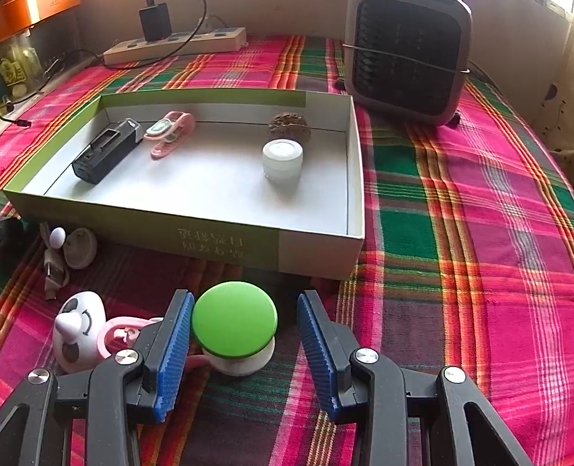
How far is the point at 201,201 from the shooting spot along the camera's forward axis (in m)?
0.191

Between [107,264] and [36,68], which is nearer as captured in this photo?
[107,264]

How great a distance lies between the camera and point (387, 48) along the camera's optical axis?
221 mm

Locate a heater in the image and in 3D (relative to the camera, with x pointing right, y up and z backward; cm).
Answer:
[408, 52], at (11.1, 15.1, -21.4)

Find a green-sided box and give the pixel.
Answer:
(146,213)

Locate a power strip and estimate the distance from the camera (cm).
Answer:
(175,45), 39.5 cm

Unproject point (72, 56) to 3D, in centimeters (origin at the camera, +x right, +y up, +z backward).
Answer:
(-45.0, 38.6, -45.1)

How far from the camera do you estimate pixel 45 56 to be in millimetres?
385

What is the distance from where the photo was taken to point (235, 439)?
4.17 inches

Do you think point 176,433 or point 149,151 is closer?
point 176,433

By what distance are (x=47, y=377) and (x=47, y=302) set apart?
11.4 cm

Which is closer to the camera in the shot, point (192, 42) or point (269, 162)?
point (269, 162)

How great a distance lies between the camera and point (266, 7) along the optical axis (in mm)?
438

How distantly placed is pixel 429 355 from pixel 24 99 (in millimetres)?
646

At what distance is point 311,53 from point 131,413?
472 millimetres

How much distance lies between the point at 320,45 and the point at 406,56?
0.891ft

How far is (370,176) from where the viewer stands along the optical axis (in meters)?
0.213

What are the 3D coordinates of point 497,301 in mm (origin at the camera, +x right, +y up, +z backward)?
(128, -41, -148)

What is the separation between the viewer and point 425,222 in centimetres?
18.5

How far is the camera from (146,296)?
147 mm

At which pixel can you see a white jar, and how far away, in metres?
[283,160], 0.189 metres
